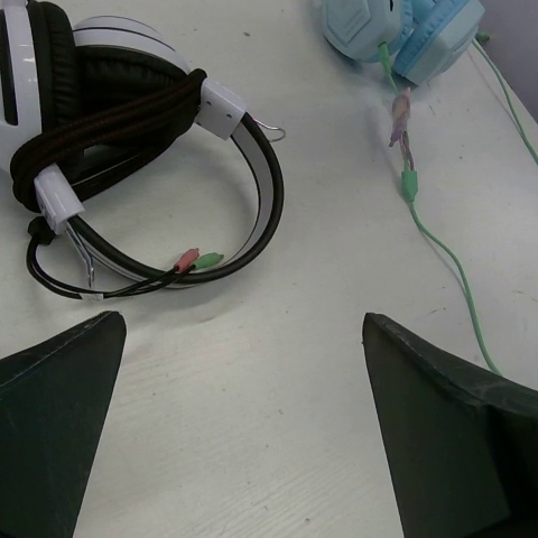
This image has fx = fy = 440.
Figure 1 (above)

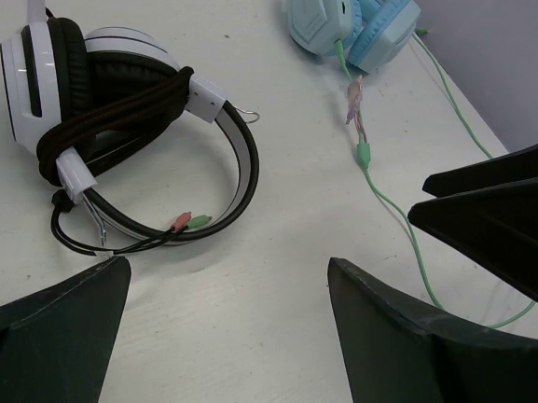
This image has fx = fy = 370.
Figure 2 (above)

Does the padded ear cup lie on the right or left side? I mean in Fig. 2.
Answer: left
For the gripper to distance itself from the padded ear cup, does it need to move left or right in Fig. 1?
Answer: right
